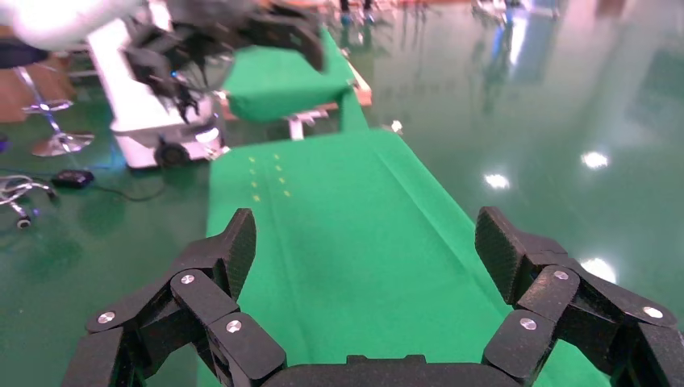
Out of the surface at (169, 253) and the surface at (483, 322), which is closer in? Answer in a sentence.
In this photo, of the surface at (169, 253) and the surface at (483, 322), the one closer to the camera is the surface at (483, 322).

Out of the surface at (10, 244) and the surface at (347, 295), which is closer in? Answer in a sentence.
In this photo, of the surface at (10, 244) and the surface at (347, 295), the one closer to the camera is the surface at (347, 295).

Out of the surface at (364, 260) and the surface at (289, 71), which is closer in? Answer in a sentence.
In this photo, of the surface at (364, 260) and the surface at (289, 71), the one closer to the camera is the surface at (364, 260).

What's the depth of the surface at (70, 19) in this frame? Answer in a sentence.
In this image, the depth of the surface at (70, 19) is roughly 0.483 meters.

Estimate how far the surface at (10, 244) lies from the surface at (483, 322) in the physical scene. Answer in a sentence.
As the crow flies, the surface at (483, 322) to the surface at (10, 244) is 2.152 meters.

